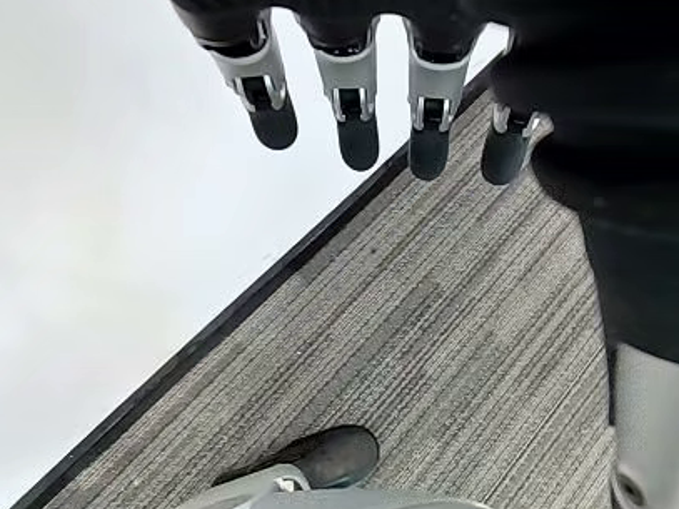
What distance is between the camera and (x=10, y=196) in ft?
1.034

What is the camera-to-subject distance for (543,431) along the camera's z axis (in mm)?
603

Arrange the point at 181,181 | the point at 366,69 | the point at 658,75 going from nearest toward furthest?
1. the point at 658,75
2. the point at 366,69
3. the point at 181,181

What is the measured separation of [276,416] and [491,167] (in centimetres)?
47.4

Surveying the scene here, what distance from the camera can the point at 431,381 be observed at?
0.610 meters

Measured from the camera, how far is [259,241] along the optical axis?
54.7 cm

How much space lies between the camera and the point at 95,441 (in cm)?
54.8

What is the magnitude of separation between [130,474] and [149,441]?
1.46 inches

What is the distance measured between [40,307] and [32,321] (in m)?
0.013

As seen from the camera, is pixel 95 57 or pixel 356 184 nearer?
pixel 95 57

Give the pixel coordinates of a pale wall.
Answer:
[32, 164]

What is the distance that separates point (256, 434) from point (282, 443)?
0.101 feet

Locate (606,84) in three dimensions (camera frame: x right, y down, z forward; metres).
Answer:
(0.024, -0.015, 0.047)

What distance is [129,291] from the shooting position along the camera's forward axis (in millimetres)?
447

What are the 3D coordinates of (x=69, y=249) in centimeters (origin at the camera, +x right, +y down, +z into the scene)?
(-17.7, -0.2, 37.1)

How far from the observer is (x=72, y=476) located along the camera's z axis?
1.823 feet

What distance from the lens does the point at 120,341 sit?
485mm

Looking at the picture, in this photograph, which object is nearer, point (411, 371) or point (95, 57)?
point (95, 57)
